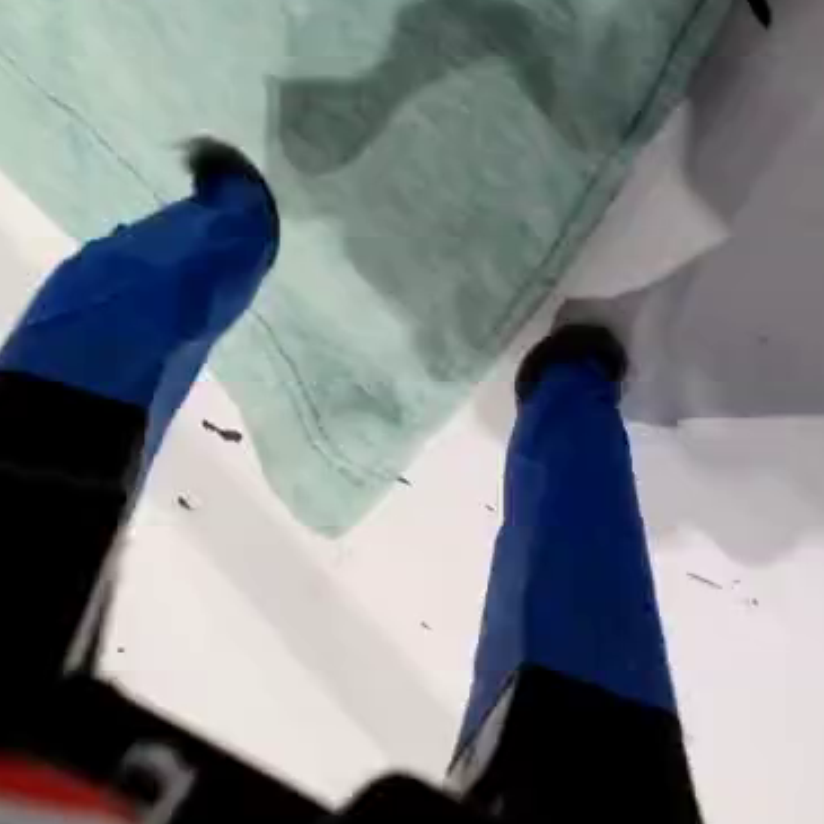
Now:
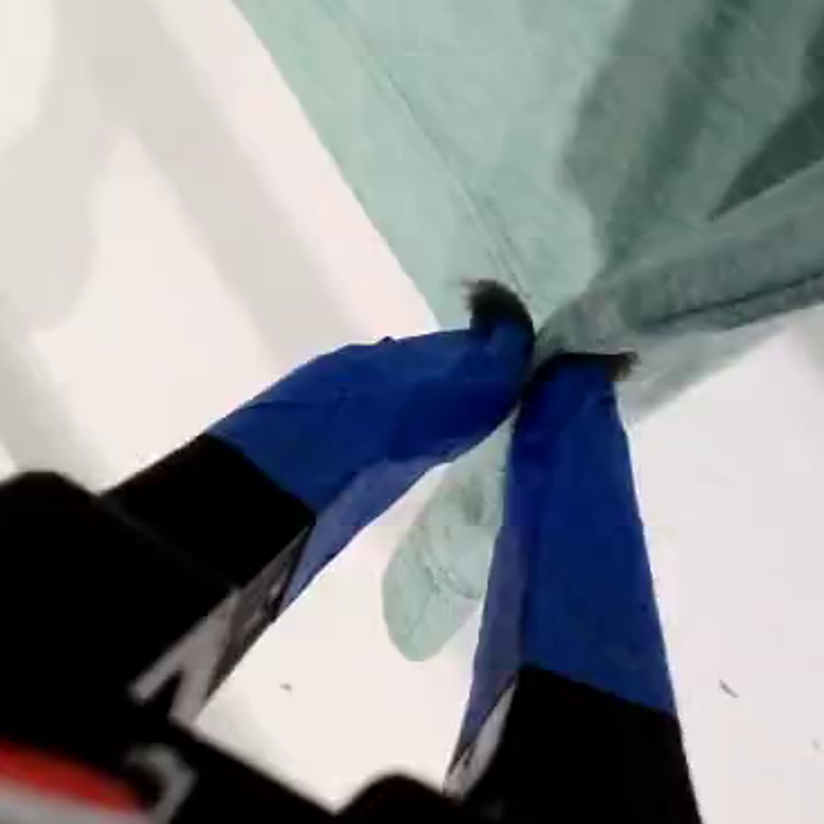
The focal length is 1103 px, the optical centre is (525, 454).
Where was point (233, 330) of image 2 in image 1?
out of view
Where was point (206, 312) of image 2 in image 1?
out of view
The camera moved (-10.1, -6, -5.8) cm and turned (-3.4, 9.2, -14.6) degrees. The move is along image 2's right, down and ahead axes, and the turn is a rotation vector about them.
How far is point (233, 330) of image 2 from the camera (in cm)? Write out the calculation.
Match in image 1: out of view, so can't triangulate
Depth by eye ~ 32.8 cm
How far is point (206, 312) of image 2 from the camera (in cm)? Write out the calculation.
Match in image 1: out of view, so can't triangulate
Depth by eye ~ 33.3 cm
